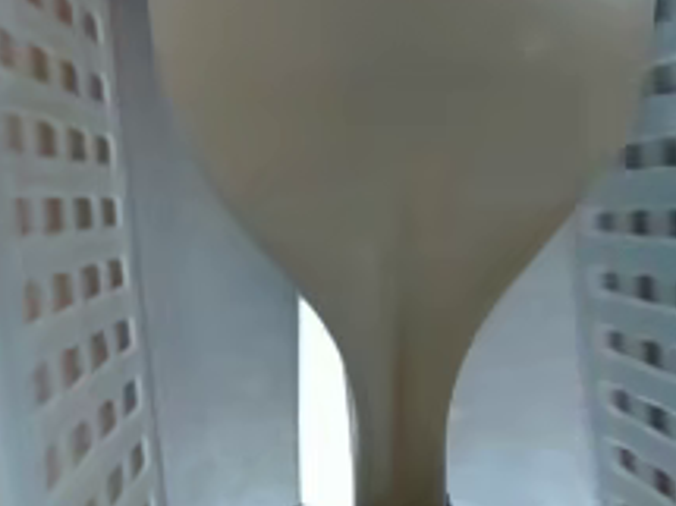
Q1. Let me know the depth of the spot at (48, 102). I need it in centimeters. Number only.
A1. 18.0

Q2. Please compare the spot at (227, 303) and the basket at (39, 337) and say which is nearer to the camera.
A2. basket at (39, 337)

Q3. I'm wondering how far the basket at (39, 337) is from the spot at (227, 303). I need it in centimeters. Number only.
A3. 7.9

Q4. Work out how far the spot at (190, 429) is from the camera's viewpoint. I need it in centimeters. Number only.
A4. 24.0

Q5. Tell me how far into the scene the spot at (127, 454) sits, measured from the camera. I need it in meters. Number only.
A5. 0.209

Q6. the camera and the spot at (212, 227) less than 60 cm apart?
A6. Yep

